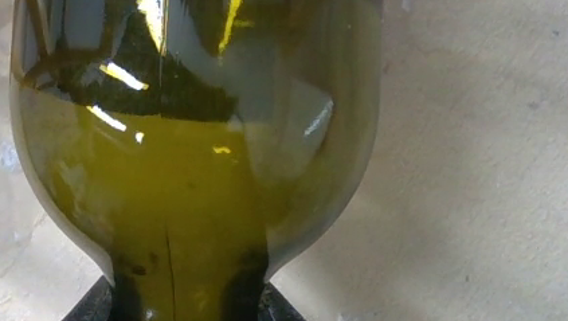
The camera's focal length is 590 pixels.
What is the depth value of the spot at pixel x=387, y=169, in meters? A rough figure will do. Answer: Maybe 0.20 meters.
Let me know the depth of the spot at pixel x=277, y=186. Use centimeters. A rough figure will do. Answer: I'd say 11 centimeters.
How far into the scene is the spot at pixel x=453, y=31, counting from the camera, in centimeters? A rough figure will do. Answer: Depth: 20 centimeters.
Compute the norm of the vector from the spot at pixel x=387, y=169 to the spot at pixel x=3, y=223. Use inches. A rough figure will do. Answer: The distance is about 6 inches.
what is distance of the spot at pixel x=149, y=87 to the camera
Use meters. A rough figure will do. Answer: Looks like 0.10 meters.
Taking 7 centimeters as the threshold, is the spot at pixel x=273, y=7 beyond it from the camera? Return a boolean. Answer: true
